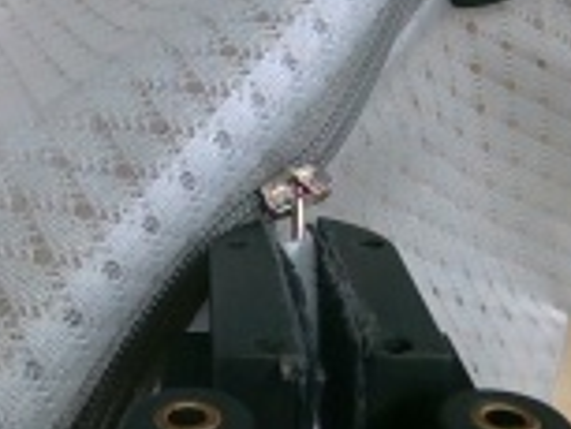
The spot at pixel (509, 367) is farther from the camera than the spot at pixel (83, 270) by 0.076 metres.
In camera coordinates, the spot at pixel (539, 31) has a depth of 0.154 metres.
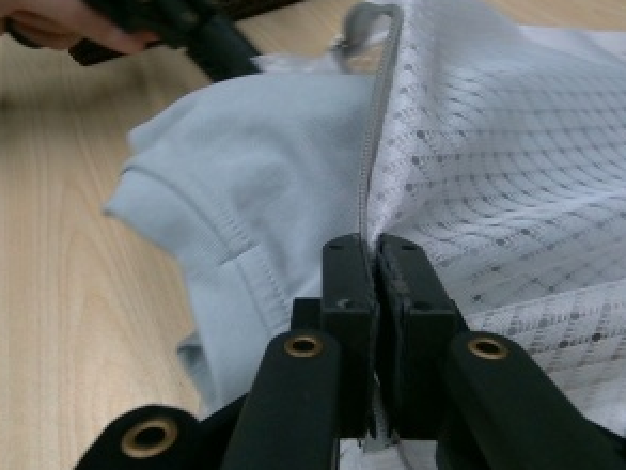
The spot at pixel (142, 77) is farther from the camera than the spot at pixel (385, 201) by 0.197 metres.
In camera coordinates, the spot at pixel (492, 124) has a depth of 0.161 metres.
